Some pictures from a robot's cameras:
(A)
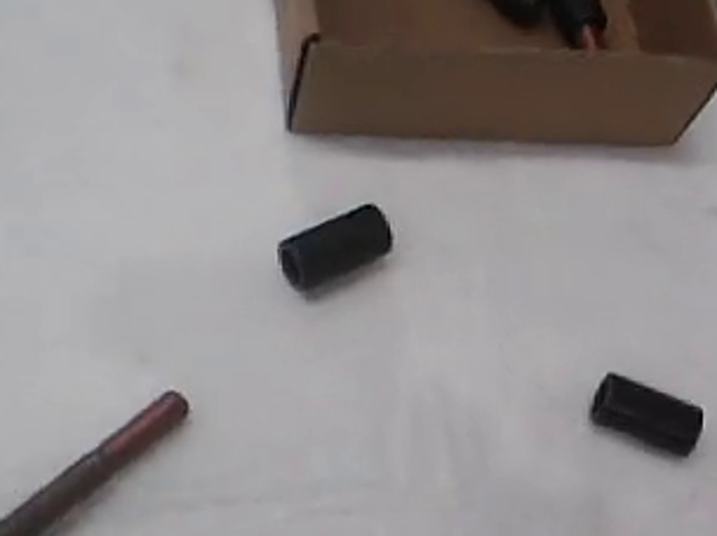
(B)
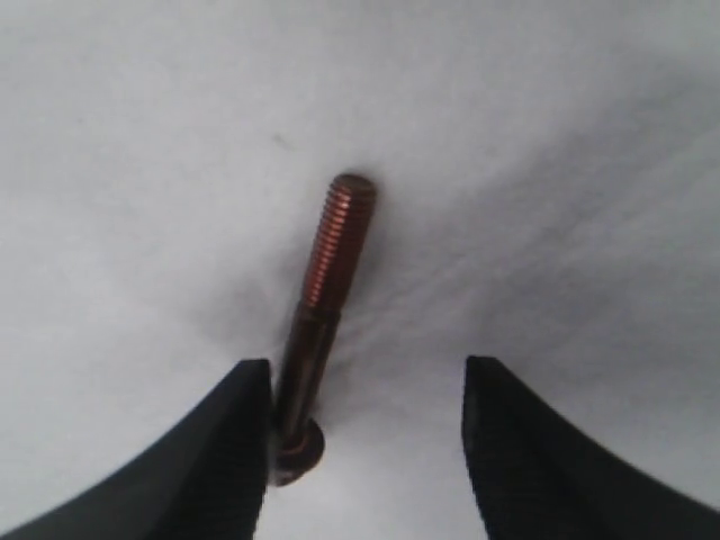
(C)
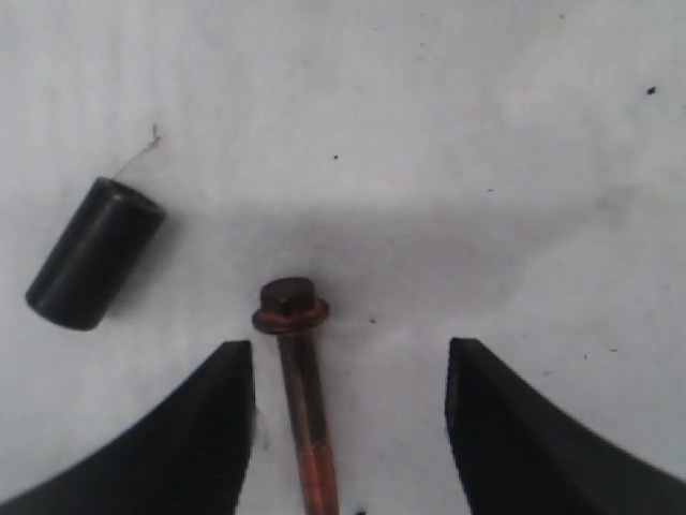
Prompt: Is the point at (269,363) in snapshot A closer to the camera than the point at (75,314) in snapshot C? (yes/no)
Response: No

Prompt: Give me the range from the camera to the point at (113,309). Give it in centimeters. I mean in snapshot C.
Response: 13.8 cm

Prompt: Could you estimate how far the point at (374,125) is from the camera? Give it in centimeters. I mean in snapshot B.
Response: 10.6 cm

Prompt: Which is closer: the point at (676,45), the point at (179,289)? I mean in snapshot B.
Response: The point at (676,45)

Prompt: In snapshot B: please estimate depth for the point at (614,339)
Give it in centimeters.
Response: 12.6 cm

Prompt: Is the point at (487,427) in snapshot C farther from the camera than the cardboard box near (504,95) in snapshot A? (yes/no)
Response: No

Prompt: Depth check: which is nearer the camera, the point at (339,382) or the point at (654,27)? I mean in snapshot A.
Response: The point at (339,382)

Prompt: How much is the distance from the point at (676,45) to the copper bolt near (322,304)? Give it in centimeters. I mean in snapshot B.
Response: 8.0 cm

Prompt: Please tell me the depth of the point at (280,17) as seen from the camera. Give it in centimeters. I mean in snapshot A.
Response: 40.8 cm

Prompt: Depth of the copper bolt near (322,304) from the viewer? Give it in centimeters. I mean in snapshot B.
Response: 11.6 cm

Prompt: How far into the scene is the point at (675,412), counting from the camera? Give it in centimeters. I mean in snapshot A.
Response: 36.0 cm

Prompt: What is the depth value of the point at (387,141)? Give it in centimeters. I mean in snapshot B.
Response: 10.7 cm

